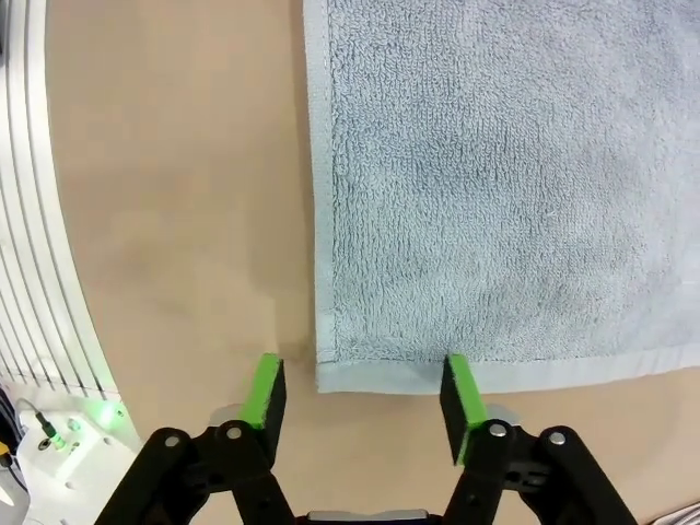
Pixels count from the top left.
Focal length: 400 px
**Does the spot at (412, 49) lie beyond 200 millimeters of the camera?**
no

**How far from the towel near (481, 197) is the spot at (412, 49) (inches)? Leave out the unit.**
2.1

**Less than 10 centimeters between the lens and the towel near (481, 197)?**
no

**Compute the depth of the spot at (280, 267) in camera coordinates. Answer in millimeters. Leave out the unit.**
141

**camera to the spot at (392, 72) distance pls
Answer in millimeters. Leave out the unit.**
114

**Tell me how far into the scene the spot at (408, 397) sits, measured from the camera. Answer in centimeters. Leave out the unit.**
16.3

